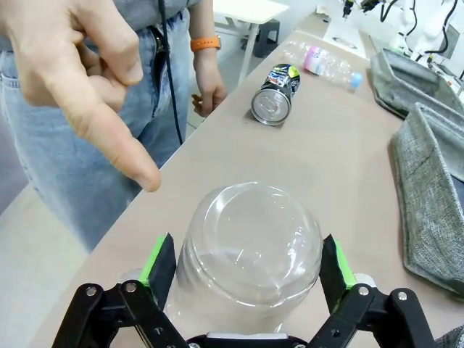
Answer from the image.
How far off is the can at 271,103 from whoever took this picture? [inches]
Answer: 12.8 in
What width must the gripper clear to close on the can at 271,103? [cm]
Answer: 4.2 cm
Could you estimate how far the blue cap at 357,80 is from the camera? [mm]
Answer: 461 mm
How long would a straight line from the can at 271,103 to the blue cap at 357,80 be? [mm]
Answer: 258 mm
